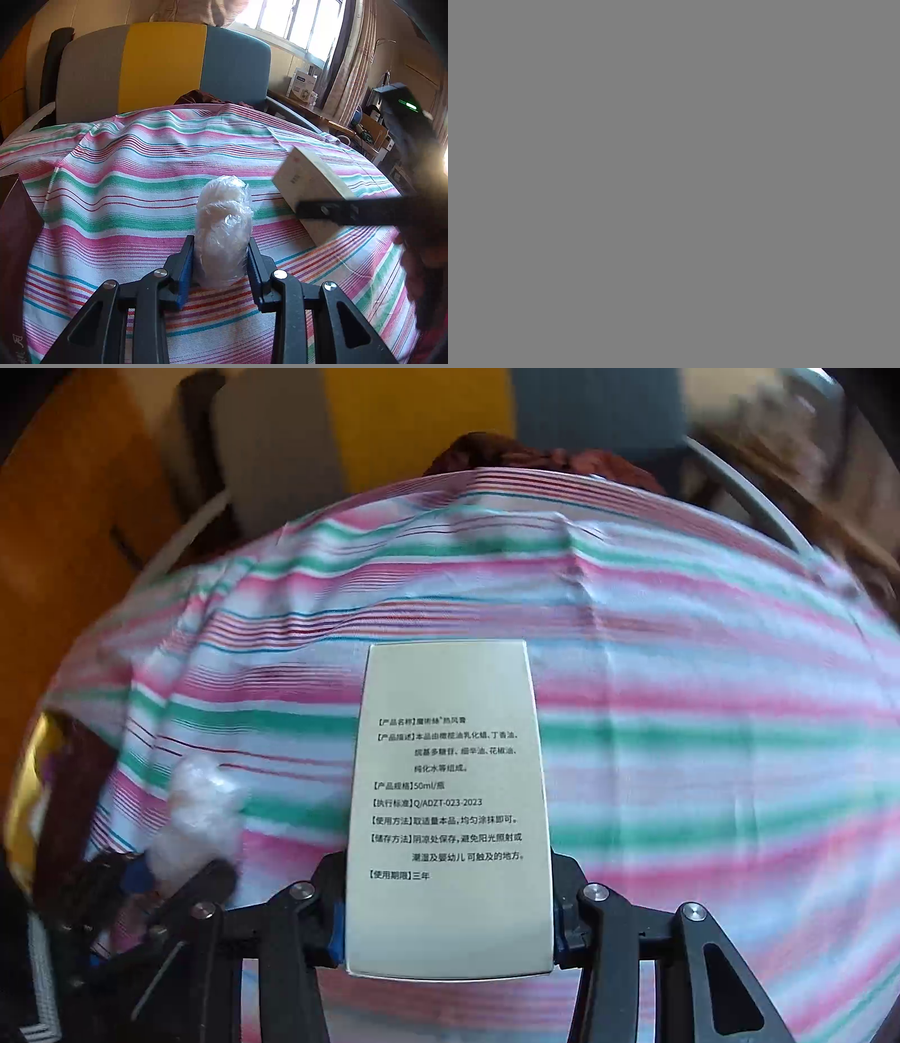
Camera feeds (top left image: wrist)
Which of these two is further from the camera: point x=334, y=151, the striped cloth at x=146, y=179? Looks like point x=334, y=151.
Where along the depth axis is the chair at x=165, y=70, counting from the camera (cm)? That's 58.7 cm.
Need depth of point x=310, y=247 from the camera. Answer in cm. Its depth is about 14.6 cm.
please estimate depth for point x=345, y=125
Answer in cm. Roughly 121.3 cm from the viewpoint.
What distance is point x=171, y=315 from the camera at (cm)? Its depth is about 8.2 cm.
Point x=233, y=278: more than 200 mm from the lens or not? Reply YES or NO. NO.
